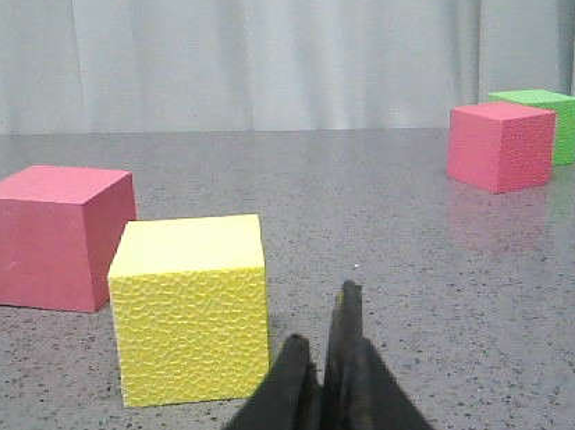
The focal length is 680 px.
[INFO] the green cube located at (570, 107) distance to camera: 61.2 cm.
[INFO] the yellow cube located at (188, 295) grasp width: 5.9 cm.
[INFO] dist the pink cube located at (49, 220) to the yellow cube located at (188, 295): 12.1 cm.
